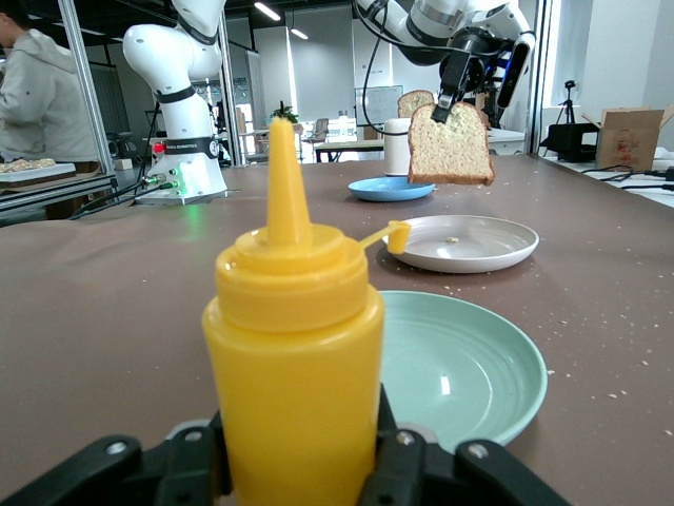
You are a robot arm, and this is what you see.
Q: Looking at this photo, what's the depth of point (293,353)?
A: 87 mm.
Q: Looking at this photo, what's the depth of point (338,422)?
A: 97 mm.
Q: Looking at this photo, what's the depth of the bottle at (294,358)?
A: 87 mm.
